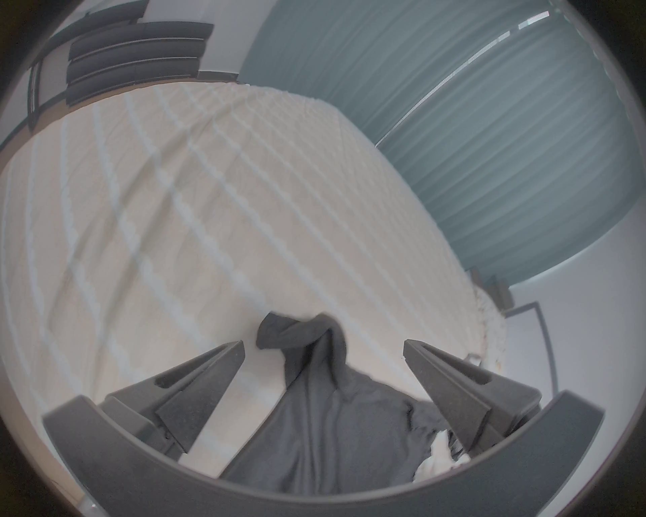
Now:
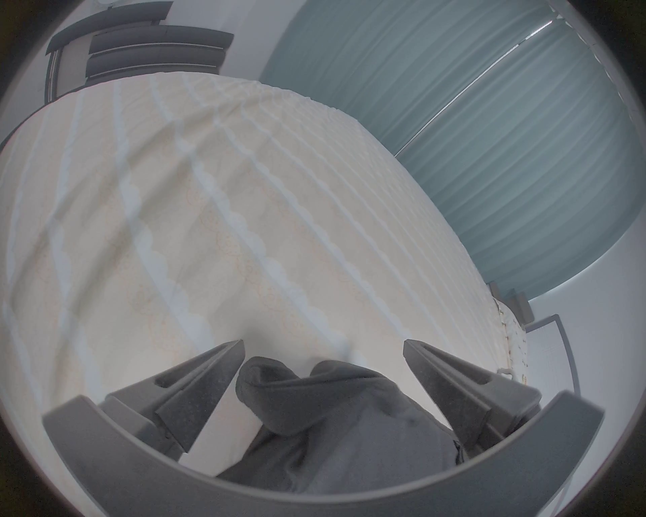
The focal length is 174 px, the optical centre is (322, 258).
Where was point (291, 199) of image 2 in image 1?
[255, 216]
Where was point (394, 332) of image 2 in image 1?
[341, 321]
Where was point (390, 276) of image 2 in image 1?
[344, 274]
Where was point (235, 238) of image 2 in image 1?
[210, 257]
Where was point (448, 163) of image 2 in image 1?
[431, 152]
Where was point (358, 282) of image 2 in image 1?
[310, 282]
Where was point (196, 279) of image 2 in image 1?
[186, 290]
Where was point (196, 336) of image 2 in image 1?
[190, 329]
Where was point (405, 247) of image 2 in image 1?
[365, 244]
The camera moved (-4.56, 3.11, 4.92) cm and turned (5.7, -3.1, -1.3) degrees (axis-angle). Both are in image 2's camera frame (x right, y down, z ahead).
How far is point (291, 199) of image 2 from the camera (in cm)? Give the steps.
Match in image 1: (255, 216)
Lens distortion: small
Corrected for the turn = (255, 216) rotated by (-5.7, 3.1, 1.3) degrees = (267, 233)
Disparity in y = 233 - 199 = 34 px
Pixels from centre = 233 - 258 = -25 px
Depth = (focal length * move down - pixels from centre * move ahead) / disparity = (174 * 3.11 - (-25) * 4.92) / 34 = (541.14 - (-123)) / 34 = 664.14 / 34 = 19.5 cm
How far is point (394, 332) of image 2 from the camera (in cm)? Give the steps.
Match in image 1: (341, 321)
Lens distortion: too large to triangulate
Depth ≈ 18.8 cm
